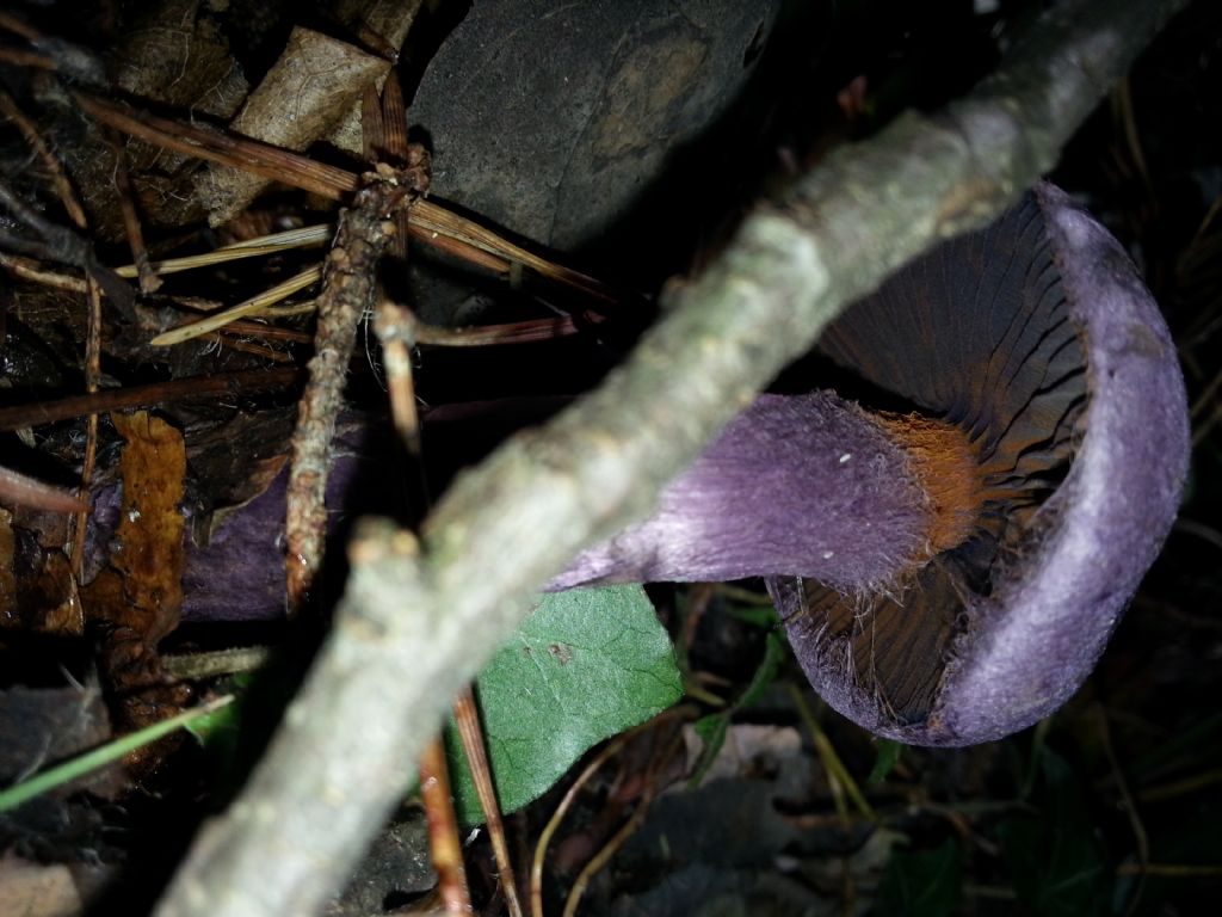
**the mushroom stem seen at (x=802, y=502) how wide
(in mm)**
20 mm.

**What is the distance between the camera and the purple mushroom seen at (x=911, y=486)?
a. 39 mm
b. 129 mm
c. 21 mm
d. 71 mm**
b

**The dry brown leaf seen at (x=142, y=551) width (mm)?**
7 mm.

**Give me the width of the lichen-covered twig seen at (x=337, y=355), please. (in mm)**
4 mm.

